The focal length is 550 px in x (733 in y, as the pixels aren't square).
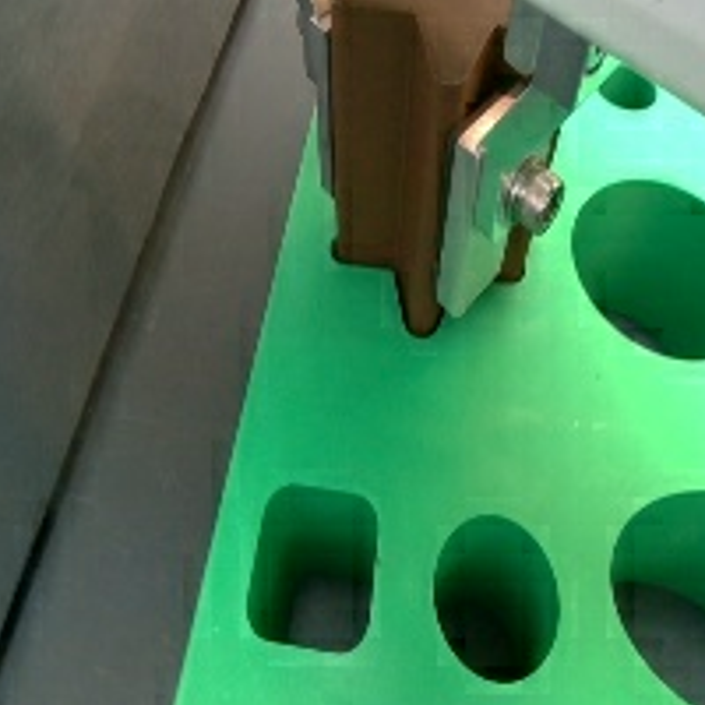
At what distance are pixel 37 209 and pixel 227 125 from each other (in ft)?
0.321

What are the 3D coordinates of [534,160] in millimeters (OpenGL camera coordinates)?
(37, 29, -109)

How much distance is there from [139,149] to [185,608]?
5.66 inches

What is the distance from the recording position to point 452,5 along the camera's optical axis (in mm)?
116

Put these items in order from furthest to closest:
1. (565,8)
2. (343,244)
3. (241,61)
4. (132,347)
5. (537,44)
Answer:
(241,61), (132,347), (343,244), (537,44), (565,8)

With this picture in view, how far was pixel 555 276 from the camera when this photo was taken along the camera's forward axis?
15.5cm

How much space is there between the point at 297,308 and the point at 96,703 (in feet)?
0.334

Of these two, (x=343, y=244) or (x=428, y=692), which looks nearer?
(x=428, y=692)

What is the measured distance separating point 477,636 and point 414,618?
54 millimetres

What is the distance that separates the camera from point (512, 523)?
0.414ft

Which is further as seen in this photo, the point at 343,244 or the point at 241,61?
the point at 241,61

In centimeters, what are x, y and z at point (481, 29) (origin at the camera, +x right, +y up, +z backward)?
(2.7, 5.1, -11.3)

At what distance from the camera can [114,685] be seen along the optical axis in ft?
0.530

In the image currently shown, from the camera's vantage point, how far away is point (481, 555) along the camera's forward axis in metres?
0.141

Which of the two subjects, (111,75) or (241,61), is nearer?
(111,75)

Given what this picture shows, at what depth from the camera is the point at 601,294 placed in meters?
0.203

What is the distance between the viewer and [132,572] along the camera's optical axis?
0.175m

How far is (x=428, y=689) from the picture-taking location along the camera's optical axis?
4.39 inches

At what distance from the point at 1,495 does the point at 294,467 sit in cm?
10.2

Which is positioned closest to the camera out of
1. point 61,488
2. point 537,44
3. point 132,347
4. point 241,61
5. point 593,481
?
point 537,44

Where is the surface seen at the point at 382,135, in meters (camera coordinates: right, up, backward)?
(0.007, 0.039, -0.130)

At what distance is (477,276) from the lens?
13.1 cm

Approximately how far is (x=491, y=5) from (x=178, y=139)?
172 millimetres
